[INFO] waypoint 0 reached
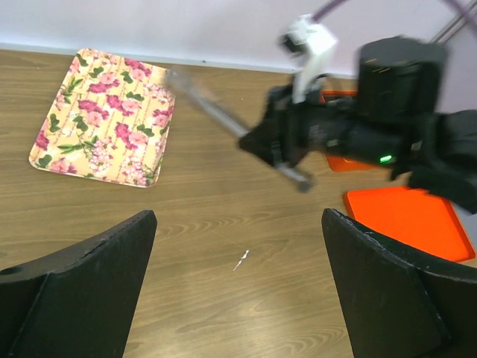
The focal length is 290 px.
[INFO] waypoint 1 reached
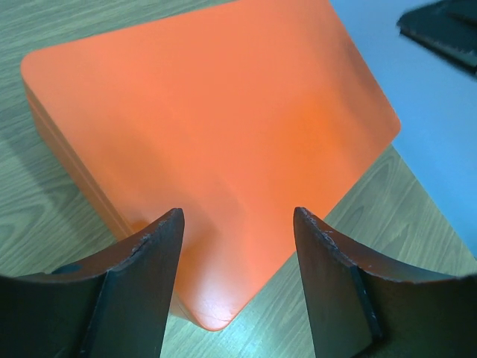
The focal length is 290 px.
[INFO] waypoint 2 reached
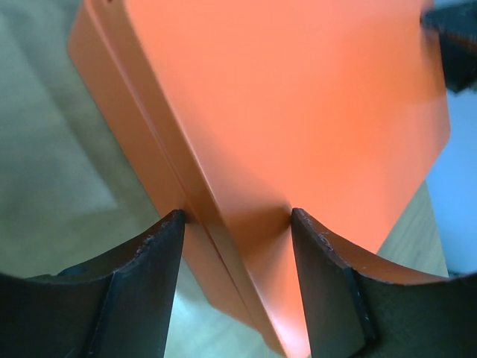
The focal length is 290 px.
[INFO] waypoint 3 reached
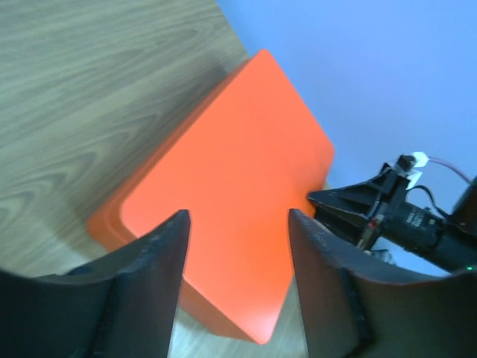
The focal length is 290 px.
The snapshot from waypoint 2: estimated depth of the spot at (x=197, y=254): 165mm
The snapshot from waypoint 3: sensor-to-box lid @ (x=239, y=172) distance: 317mm
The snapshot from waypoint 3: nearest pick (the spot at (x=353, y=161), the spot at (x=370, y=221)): the spot at (x=370, y=221)
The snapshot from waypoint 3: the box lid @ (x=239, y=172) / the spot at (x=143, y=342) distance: 242mm
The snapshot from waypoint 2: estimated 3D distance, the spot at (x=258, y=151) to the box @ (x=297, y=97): 43mm
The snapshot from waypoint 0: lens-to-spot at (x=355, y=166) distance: 682mm
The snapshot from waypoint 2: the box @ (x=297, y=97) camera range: 154mm
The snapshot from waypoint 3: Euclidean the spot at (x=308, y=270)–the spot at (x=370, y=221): 271mm
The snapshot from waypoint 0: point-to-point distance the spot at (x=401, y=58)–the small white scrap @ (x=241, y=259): 403mm
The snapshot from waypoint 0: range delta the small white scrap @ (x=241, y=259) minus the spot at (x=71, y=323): 449mm
